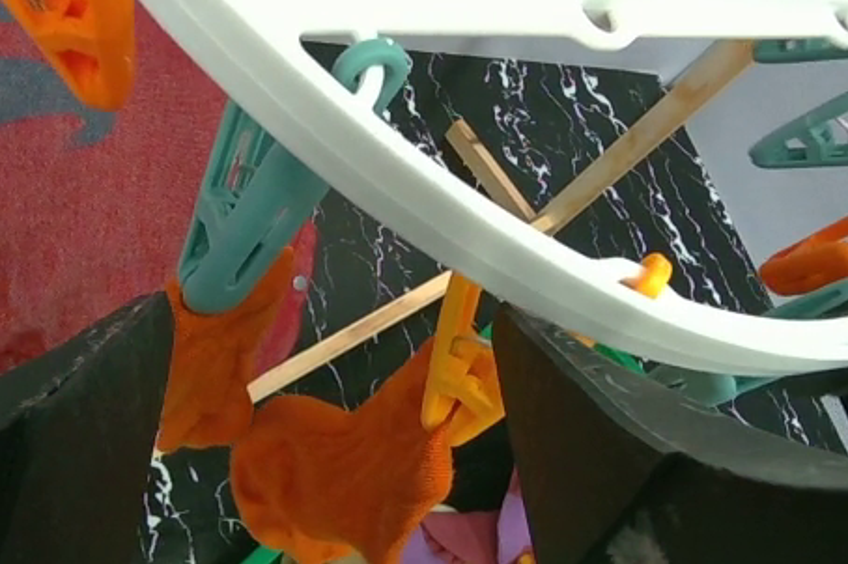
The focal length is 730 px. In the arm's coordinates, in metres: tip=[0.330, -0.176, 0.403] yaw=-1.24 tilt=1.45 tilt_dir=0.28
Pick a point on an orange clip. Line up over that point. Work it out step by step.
Orange clip: at (822, 264)
Where the gripper would land: (337, 317)
Gap right in the image: about 0.146 m
Gap up in the image: about 0.039 m
Image right, in the arm's axes = (cos(yaw), sin(yaw)) = (cos(-1.24), sin(-1.24)) = (0.325, -0.946)
Image up, in the arm's axes = (-sin(yaw), cos(yaw)) = (0.946, 0.325)
Move = gap right * image right + gap up * image up = 0.146 * (0.325, -0.946) + 0.039 * (0.946, 0.325) = (0.084, -0.125) m
Goal = tip + move = (0.330, -0.176) + (0.084, -0.125) = (0.414, -0.301) m
Distance to move = sqrt(0.084^2 + (-0.125)^2) = 0.151 m
Lined up already (within 0.02 m)? 0.151 >= 0.02, so no
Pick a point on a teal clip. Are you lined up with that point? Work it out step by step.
Teal clip: at (258, 197)
Where the gripper would land: (337, 317)
Gap right in the image: about -0.022 m
Gap up in the image: about 0.012 m
Image right, in the arm's axes = (cos(yaw), sin(yaw)) = (cos(-1.24), sin(-1.24)) = (0.325, -0.946)
Image up, in the arm's axes = (-sin(yaw), cos(yaw)) = (0.946, 0.325)
Move = gap right * image right + gap up * image up = -0.022 * (0.325, -0.946) + 0.012 * (0.946, 0.325) = (0.004, 0.025) m
Goal = tip + move = (0.330, -0.176) + (0.004, 0.025) = (0.334, -0.151) m
Distance to move = sqrt(0.004^2 + 0.025^2) = 0.025 m
Lined up (within 0.02 m)? 0.025 >= 0.02, so no
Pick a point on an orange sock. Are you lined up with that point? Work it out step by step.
Orange sock: at (213, 365)
Where the gripper would land: (337, 317)
Gap right in the image: about -0.019 m
Gap up in the image: about 0.000 m
Image right, in the arm's axes = (cos(yaw), sin(yaw)) = (cos(-1.24), sin(-1.24)) = (0.325, -0.946)
Image up, in the arm's axes = (-sin(yaw), cos(yaw)) = (0.946, 0.325)
Move = gap right * image right + gap up * image up = -0.019 * (0.325, -0.946) + 0.000 * (0.946, 0.325) = (-0.006, 0.018) m
Goal = tip + move = (0.330, -0.176) + (-0.006, 0.018) = (0.324, -0.158) m
Distance to move = sqrt((-0.006)^2 + 0.018^2) = 0.019 m
Lined up (within 0.02 m)? 0.019 < 0.02, so yes
